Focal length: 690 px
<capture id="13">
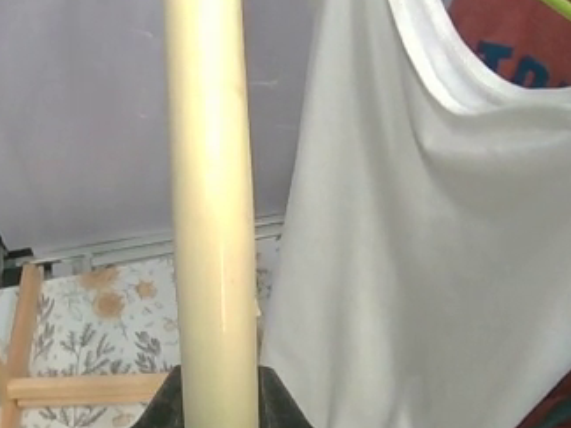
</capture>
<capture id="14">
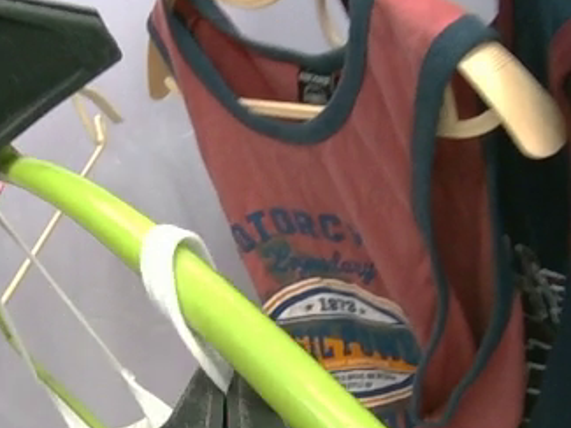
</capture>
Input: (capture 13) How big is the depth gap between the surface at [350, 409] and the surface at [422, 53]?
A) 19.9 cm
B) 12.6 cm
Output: B) 12.6 cm
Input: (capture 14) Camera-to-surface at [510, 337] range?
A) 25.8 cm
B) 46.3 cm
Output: B) 46.3 cm
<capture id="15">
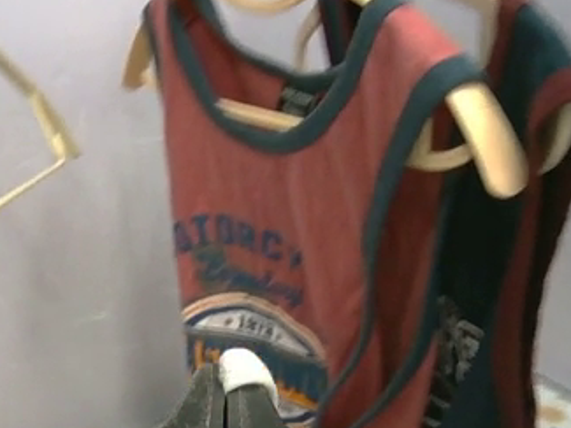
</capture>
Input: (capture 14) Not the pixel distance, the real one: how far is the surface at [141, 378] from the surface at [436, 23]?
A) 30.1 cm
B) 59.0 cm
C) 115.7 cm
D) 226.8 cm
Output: B) 59.0 cm
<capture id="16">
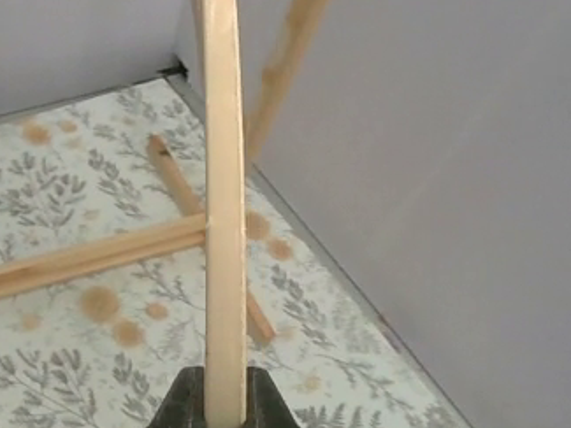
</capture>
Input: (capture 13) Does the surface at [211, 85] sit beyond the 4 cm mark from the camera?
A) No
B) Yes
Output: B) Yes
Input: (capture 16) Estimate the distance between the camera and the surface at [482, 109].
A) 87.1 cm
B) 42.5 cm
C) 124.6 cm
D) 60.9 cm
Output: D) 60.9 cm
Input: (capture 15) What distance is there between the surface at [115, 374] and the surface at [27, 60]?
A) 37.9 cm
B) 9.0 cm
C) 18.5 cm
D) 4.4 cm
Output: A) 37.9 cm
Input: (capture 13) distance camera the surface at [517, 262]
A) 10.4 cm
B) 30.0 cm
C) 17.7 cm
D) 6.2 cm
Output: B) 30.0 cm
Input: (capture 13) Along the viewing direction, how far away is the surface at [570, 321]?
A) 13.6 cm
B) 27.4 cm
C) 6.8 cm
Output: B) 27.4 cm
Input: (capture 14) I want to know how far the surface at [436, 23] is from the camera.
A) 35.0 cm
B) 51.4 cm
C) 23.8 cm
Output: A) 35.0 cm
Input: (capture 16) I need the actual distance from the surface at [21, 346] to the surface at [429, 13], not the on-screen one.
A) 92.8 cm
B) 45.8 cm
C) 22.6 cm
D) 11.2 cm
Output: B) 45.8 cm
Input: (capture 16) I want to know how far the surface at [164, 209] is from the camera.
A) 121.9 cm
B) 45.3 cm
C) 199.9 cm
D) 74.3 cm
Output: D) 74.3 cm
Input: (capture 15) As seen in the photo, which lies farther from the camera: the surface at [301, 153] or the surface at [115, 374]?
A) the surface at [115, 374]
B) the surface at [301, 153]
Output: A) the surface at [115, 374]
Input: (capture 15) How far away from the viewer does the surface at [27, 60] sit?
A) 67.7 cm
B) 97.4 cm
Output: A) 67.7 cm
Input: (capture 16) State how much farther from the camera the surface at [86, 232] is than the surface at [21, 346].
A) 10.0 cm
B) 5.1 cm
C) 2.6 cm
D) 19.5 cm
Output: A) 10.0 cm
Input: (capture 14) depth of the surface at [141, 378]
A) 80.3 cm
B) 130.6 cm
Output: A) 80.3 cm
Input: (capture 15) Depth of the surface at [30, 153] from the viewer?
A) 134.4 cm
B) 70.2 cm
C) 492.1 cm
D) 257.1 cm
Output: B) 70.2 cm
